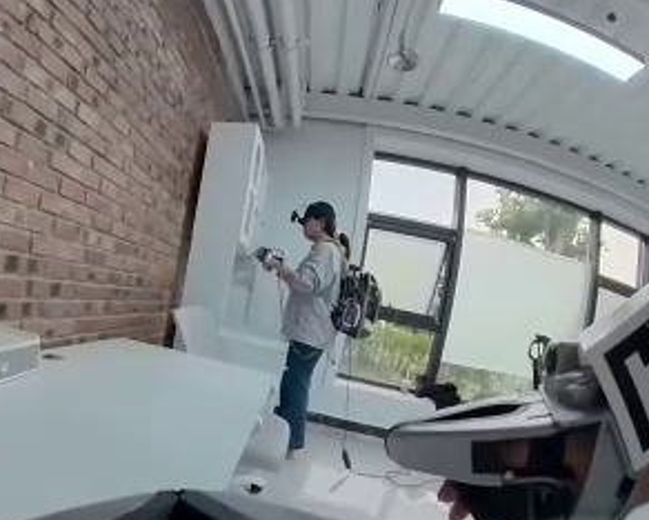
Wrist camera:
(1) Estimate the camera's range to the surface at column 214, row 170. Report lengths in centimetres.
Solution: 175
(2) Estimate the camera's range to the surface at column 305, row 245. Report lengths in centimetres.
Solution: 307
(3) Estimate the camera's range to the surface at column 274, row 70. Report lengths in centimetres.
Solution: 226
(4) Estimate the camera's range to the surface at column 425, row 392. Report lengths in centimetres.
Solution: 310
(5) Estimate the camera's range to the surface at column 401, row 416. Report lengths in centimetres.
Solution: 294
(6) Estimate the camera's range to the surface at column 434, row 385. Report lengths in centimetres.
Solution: 315
